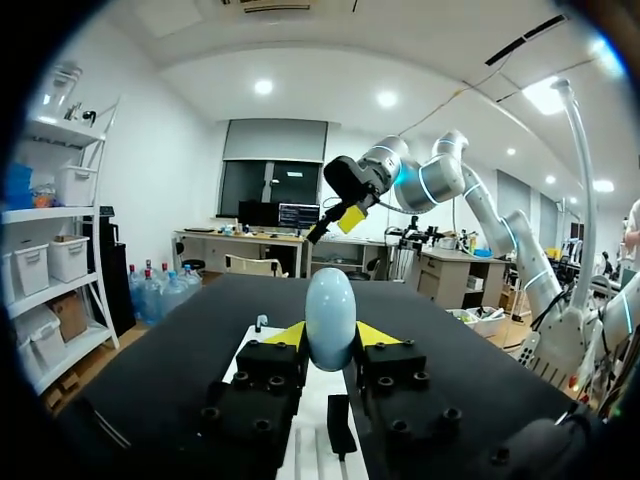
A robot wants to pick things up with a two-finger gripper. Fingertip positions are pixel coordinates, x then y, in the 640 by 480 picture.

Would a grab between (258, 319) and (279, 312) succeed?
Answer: No

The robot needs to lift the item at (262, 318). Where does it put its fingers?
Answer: [[249, 332], [273, 324]]

